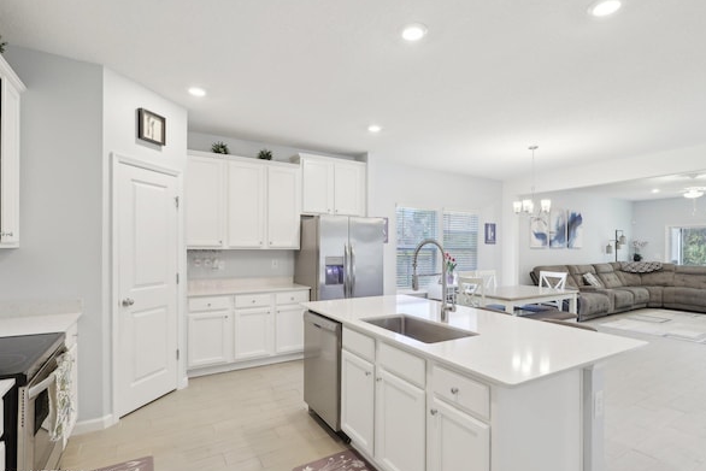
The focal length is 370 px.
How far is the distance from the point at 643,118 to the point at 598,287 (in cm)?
458

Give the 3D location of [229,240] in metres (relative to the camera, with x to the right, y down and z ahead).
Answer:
(-1.39, 0.06, 4.18)

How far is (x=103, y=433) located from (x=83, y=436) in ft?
0.37

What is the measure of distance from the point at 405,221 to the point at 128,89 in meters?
4.03

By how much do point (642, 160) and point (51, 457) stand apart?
6652 mm

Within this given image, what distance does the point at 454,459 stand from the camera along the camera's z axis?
4.96 ft

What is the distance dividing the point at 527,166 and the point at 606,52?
11.7 feet

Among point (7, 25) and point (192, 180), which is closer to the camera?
point (7, 25)

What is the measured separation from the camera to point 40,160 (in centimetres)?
263

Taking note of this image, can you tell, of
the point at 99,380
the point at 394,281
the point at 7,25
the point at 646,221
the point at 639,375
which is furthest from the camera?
the point at 646,221

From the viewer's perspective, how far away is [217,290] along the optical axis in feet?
13.5

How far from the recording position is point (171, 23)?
2.26m

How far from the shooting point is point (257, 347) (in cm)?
409

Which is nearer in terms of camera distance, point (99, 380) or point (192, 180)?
point (99, 380)

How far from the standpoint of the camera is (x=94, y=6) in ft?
7.01

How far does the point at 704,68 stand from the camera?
101 inches

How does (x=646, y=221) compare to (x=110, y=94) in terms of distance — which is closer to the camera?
(x=110, y=94)

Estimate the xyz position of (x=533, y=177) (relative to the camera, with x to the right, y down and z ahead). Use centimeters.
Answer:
(324, -103, 647)

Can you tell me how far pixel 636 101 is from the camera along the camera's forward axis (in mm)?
3186

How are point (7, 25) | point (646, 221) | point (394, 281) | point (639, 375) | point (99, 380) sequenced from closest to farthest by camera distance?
point (7, 25) → point (99, 380) → point (639, 375) → point (394, 281) → point (646, 221)

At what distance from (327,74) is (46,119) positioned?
6.55 ft

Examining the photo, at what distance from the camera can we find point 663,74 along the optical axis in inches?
106

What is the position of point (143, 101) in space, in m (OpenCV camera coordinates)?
(-1.73, -1.11, 3.13)
